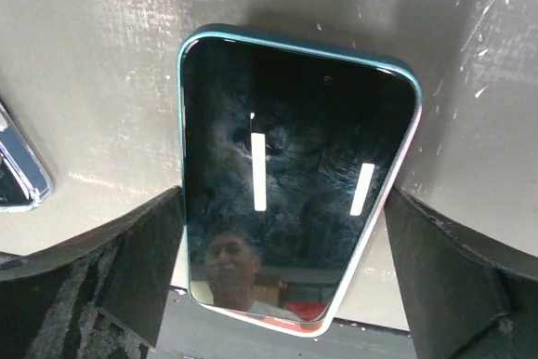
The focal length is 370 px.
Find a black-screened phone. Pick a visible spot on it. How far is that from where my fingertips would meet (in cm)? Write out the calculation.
Where the fingertips would meet: at (286, 195), depth ≈ 14.9 cm
Black-screened phone: at (295, 179), depth ≈ 12.4 cm
Forward = object depth - fingertip depth = 12.4 - 14.9 = -2.5 cm
Right of the fingertips ≈ 0.4 cm
Down from the fingertips ≈ -0.8 cm
Total distance = sqrt(forward^2 + right^2 + down^2) = sqrt((-2.5)^2 + 0.4^2 + (-0.8)^2) = 2.7 cm
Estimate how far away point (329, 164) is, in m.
0.119
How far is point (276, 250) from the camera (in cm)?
14.6
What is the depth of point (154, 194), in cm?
17.1
